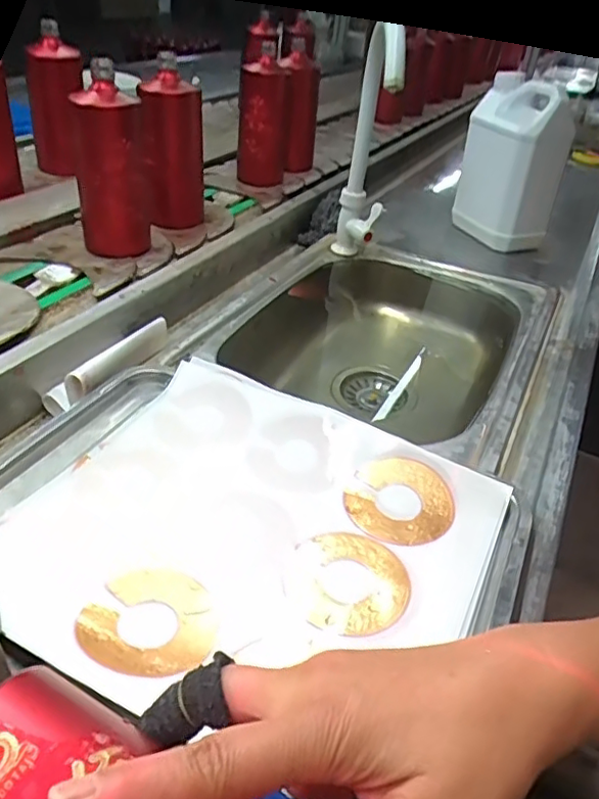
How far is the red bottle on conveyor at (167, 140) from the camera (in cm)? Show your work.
Opposite edges: (168, 52), (174, 229)
Physical span ≈ 24.5 cm
Span in the image = √((174 - 168)² + (229 - 52)²) = 177 px
Focal length ≈ 620 px
Depth = focal length · physical span / span in the image = 620 · 24.5 / 177 = 85.8 cm
